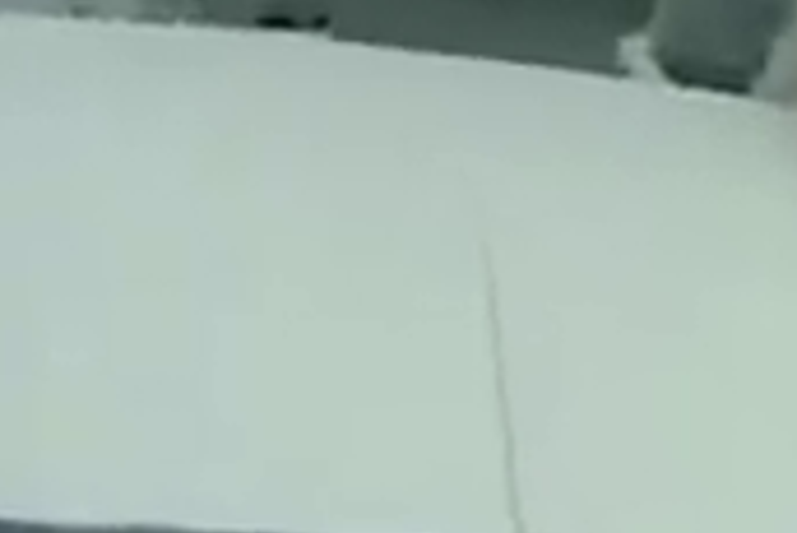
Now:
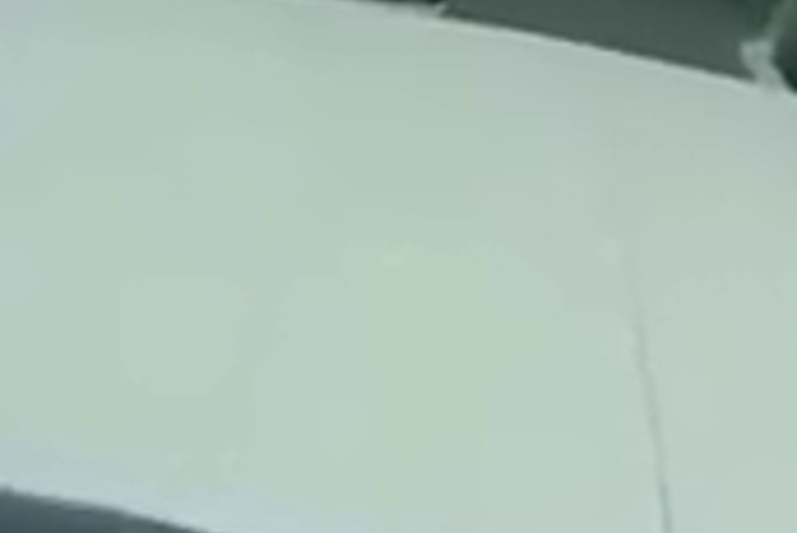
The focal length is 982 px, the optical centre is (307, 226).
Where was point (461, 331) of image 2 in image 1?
[311, 337]
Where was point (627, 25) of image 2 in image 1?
[517, 33]
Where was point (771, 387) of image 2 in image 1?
[625, 368]
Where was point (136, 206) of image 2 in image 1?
[1, 242]
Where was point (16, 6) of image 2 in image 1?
out of view
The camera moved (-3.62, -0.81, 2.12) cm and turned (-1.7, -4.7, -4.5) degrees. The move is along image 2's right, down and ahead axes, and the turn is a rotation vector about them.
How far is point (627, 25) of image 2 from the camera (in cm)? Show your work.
In image 1: (517, 33)
Lens distortion: too large to triangulate
Depth ≈ 240.7 cm
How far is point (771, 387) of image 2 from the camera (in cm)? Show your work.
In image 1: (625, 368)
Lens distortion: too large to triangulate
Depth ≈ 45.1 cm
